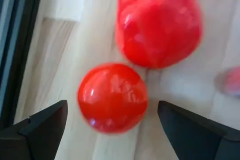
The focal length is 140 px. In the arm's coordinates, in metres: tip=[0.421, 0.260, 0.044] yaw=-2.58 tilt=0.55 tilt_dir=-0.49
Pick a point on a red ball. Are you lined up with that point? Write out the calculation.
Red ball: pixel (112, 97)
Spot straight below the gripper: (113, 106)
Gap right in the image ≈ 0.002 m
Gap up in the image ≈ 0.007 m
Image right, in the arm's axes = (cos(yaw), sin(yaw)) = (cos(-2.58), sin(-2.58)) = (-0.846, -0.533)
Image up, in the arm's axes = (-sin(yaw), cos(yaw)) = (0.533, -0.846)
Move = gap right × image right + gap up × image up = 0.002 × (-0.846, -0.533) + 0.007 × (0.533, -0.846) = (0.002, -0.007) m
Goal = tip + move = (0.421, 0.260) + (0.002, -0.007) = (0.423, 0.253) m
Distance to move = √(0.002² + (-0.007)²) = 0.007 m
Lined up (within 0.02 m)? 0.007 < 0.02, so yes
